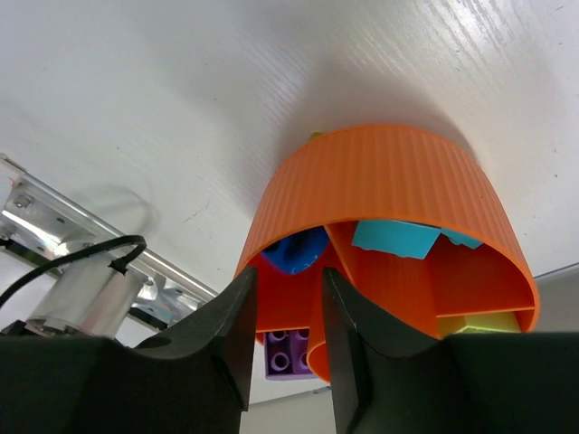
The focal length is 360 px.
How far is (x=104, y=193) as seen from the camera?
281 millimetres

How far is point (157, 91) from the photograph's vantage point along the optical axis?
0.212 m

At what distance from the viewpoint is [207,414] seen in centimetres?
6.2

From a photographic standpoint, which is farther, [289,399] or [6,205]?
[289,399]

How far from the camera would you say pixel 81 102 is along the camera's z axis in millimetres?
225

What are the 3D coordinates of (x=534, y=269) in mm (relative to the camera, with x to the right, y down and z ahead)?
(182, 37, 270)

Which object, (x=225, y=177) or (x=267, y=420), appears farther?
(x=267, y=420)

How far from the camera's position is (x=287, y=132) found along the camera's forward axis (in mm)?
219

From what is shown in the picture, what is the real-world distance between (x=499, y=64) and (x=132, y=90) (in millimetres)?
204

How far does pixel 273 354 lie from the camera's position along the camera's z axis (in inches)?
8.10

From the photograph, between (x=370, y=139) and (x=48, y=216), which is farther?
(x=48, y=216)

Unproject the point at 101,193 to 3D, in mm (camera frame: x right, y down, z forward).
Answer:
(-155, -22, 283)

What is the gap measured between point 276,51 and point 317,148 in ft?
0.184

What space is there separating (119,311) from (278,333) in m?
0.174

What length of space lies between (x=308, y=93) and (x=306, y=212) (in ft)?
0.282

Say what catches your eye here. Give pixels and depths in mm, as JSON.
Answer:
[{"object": "orange bowl", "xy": [380, 172], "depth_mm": 153}]

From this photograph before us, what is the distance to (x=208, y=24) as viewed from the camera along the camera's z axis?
0.182 metres

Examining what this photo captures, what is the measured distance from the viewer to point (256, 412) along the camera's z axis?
527mm
